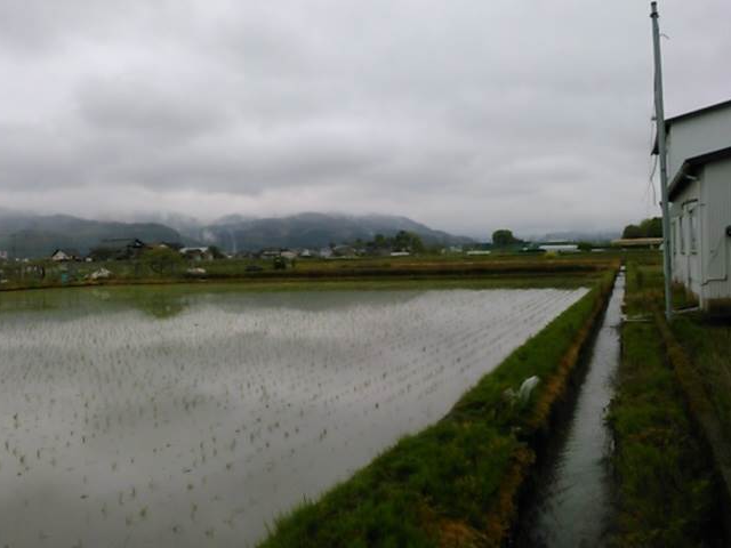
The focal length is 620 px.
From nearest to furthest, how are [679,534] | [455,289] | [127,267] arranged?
[679,534], [455,289], [127,267]

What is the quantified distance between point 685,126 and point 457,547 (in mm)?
19691

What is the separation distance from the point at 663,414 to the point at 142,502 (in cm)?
478

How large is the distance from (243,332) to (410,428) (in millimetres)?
8870

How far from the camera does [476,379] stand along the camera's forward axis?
8.57m

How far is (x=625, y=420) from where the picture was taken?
230 inches

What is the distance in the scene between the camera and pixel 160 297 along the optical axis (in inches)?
1130

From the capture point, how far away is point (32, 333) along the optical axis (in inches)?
623

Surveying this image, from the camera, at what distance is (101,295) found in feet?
103

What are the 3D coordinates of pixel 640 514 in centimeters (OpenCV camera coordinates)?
(185, 162, 415)

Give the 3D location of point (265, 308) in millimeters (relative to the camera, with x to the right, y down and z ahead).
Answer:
(-3388, 1182, 20865)

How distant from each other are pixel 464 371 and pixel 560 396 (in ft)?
7.35

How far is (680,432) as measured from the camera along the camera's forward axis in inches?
213

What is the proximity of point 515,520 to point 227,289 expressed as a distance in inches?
1200

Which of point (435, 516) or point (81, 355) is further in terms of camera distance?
point (81, 355)

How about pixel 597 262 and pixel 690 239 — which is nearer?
pixel 690 239

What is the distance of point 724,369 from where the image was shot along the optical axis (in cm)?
595

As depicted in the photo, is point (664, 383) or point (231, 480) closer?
point (231, 480)

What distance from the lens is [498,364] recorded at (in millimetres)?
9176

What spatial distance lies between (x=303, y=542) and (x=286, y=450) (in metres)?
2.31

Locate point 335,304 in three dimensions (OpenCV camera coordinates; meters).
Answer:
(-1.07, 1.06, 21.63)

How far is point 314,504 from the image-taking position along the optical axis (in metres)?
4.17

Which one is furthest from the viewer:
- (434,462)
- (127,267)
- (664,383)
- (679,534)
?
(127,267)
